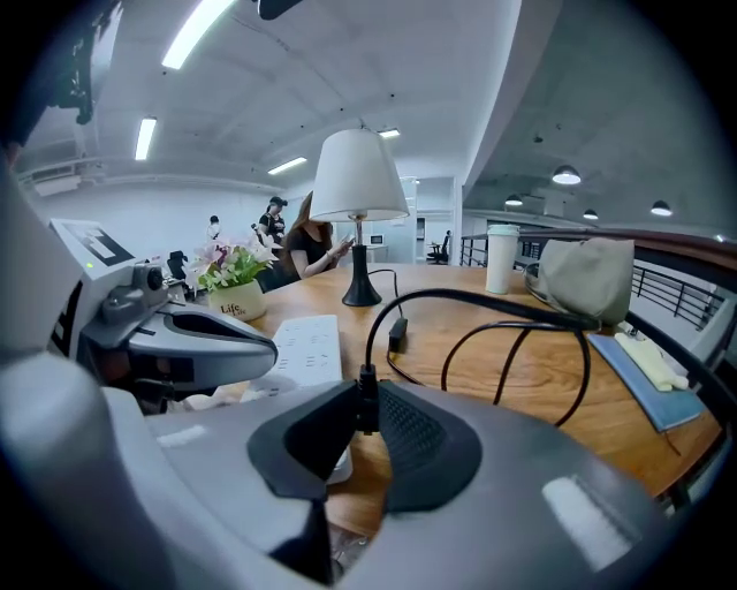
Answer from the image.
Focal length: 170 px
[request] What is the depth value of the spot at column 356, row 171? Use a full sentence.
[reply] The image puts the spot at column 356, row 171 at a depth of 25.7 cm.
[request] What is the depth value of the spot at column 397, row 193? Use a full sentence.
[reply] The image puts the spot at column 397, row 193 at a depth of 28.6 cm.
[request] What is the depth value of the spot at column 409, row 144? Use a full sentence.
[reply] The image puts the spot at column 409, row 144 at a depth of 313.5 cm.
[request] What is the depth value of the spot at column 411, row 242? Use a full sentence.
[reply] The image puts the spot at column 411, row 242 at a depth of 399.1 cm.
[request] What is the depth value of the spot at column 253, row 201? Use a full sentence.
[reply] The image puts the spot at column 253, row 201 at a depth of 415.1 cm.
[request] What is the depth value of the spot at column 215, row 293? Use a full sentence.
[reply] The image puts the spot at column 215, row 293 at a depth of 27.9 cm.
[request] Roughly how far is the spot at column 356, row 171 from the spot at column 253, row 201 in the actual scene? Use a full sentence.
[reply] The distance from the spot at column 356, row 171 to the spot at column 253, row 201 is 568.9 cm.
